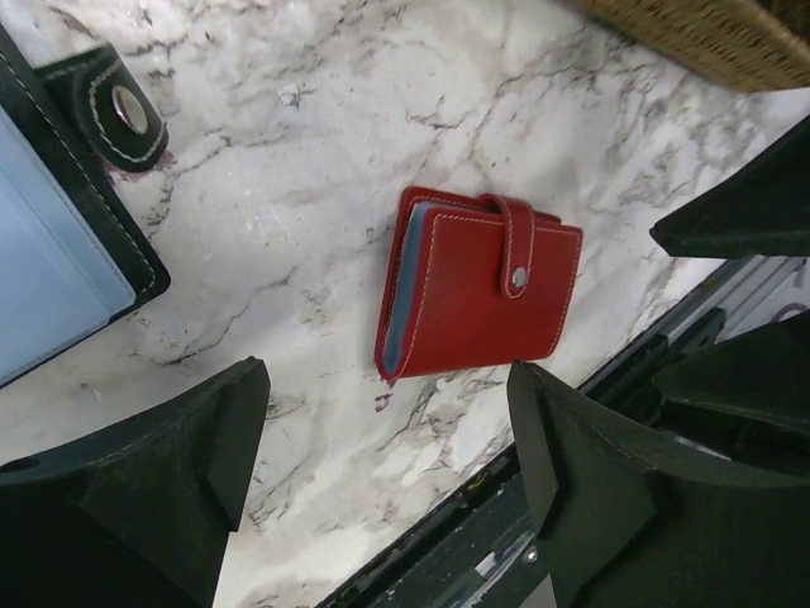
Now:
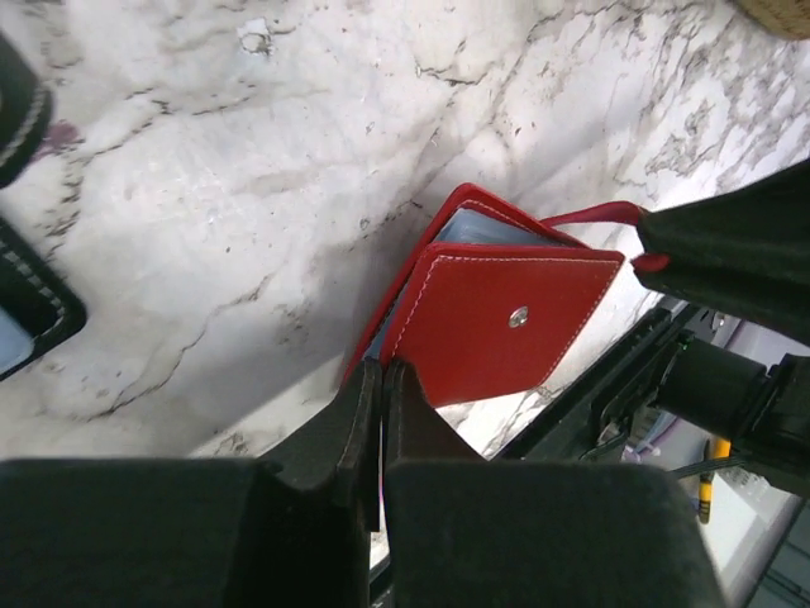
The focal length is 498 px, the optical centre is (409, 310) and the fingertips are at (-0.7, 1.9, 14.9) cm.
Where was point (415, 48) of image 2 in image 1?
[405, 102]
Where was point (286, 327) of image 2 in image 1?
[309, 309]
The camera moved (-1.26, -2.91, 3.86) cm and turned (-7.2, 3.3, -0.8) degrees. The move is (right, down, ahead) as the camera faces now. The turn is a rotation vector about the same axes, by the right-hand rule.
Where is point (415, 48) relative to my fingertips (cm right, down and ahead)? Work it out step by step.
Match in image 1: (405, 102)
Lens distortion: small
Corrected for the turn = (405, 102) rotated by (7.2, -3.3, 0.8) degrees = (379, 23)
Parallax in x = 379 − 415 = -36 px
Pixels from centre = 379 − 409 = -30 px
Depth = (focal length × move right − pixels from centre × move ahead) / parallax = (498 × (-1.26) − (-30) × 3.86) / (-36) = (-627.48 − (-115.8)) / (-36) = -511.68 / (-36) = 14.2 cm
Right of the camera = (x − centre x) × depth / focal length = (415 − 409) × 14.2 / 498 = 0.2 cm
Down from the camera = (y − centre y) × depth / focal length = (48 − 310) × 14.2 / 498 = -7.5 cm
From the fingertips = (right, down, depth) − fingertips = (0.2, -7.5, 14.2) − (-0.7, 1.9, 14.9) = (0.9, -9.4, -0.7) cm
If I closed now, would that point be between the fingertips? no
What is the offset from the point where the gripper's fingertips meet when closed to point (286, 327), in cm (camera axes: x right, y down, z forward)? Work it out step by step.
Match in image 1: (309, 309)
Lens distortion: small
Corrected for the turn = (309, 309) rotated by (7.2, -3.3, 0.8) degrees = (278, 244)
Parallax in y = 244 − 327 = -83 px
Pixels from centre = 244 − 310 = -66 px
Depth = (focal length × move down − pixels from centre × move ahead) / parallax = (498 × (-2.91) − (-66) × 3.86) / (-83) = (-1449.18 − (-254.76)) / (-83) = -1194.42 / (-83) = 14.4 cm
Right of the camera = (x − centre x) × depth / focal length = (286 − 409) × 14.4 / 498 = -3.6 cm
Down from the camera = (y − centre y) × depth / focal length = (327 − 310) × 14.4 / 498 = 0.5 cm
From the fingertips = (right, down, depth) − fingertips = (-3.6, 0.5, 14.4) − (-0.7, 1.9, 14.9) = (-2.9, -1.4, -0.5) cm
If I closed now, would that point be between the fingertips? maybe
